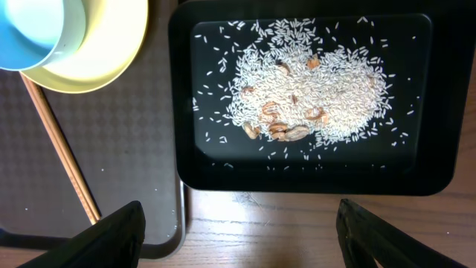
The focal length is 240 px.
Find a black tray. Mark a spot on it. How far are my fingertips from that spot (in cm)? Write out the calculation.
Where the fingertips would meet: pixel (235, 221), depth ≈ 9.5 cm
Black tray: pixel (179, 112), depth ≈ 25.8 cm
Ahead = object depth - fingertip depth = 25.8 - 9.5 = 16.3 cm
Right of the fingertips ≈ -6.0 cm
Down from the fingertips ≈ -5.7 cm
Total distance = √(ahead² + right² + down²) = √(16.3² + (-6.0)² + (-5.7)²) = 18.3 cm
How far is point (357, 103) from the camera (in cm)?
25.8
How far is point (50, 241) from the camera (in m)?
0.334
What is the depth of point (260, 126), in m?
0.274
